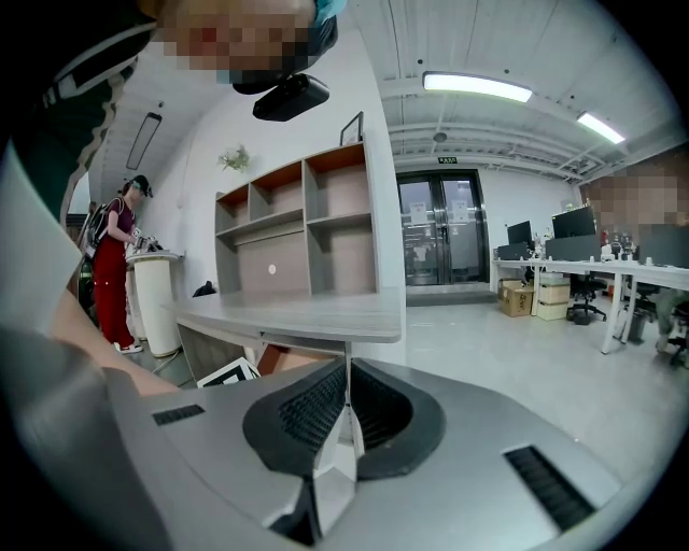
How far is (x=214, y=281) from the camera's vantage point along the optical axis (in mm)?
998

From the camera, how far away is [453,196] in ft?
9.070

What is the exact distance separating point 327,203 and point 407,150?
2.899 metres

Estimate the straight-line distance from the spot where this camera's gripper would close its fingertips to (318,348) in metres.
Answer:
0.206

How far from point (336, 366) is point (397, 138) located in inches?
117.38

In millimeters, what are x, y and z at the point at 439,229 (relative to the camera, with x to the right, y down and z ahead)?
(1837, -946, 2921)

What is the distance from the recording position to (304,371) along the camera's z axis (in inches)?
3.32

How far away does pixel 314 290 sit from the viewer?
64.2 cm

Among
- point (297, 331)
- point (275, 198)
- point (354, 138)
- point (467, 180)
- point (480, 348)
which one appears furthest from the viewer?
point (467, 180)

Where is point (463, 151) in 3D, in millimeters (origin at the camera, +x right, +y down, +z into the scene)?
(2263, -2469, 2287)

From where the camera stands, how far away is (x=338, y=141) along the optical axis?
65.5cm

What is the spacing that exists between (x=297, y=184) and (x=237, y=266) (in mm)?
620

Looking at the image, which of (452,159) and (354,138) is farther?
(452,159)

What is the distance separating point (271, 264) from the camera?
0.823 metres

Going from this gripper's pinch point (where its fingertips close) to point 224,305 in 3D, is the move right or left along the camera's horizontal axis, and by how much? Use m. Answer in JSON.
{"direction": "left", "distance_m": 0.431}

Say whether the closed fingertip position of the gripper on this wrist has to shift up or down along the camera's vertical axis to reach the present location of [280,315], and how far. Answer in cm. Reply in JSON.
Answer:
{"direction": "down", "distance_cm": 3.3}

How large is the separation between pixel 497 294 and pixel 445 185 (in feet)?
7.963

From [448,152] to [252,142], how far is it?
339.1 centimetres

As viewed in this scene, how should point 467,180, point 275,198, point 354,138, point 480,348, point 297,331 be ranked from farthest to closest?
point 467,180 > point 480,348 > point 275,198 > point 354,138 > point 297,331

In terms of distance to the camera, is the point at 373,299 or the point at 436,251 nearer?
the point at 373,299

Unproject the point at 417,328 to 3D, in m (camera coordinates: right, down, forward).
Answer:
(0.946, 0.710, 2.060)

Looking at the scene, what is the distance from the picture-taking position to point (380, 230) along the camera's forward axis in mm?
635

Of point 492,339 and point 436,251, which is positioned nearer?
point 492,339

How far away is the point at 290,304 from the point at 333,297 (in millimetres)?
137

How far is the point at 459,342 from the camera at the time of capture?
1.538m

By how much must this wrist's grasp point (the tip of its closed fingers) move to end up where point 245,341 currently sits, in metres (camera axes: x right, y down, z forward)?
(-0.249, 0.110, 0.245)

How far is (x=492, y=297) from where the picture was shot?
247.3 centimetres
